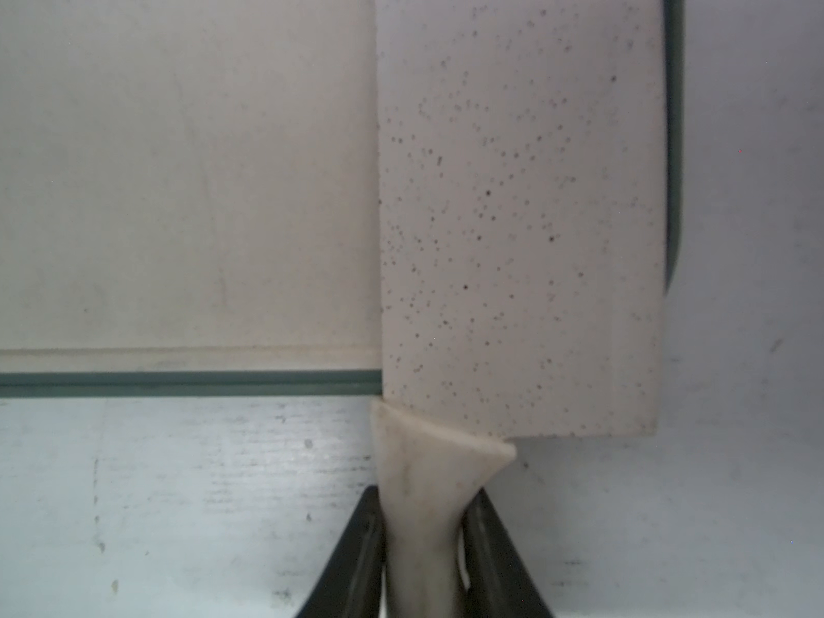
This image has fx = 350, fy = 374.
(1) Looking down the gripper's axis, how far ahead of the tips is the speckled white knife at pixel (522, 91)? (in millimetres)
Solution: 37
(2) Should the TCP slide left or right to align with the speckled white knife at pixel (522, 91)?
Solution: right
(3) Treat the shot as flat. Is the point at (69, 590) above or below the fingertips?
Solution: below
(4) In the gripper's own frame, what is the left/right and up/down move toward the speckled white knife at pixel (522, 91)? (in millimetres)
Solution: 26 to the right, then 94 up
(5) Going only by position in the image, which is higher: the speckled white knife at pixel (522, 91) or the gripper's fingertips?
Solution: the speckled white knife at pixel (522, 91)
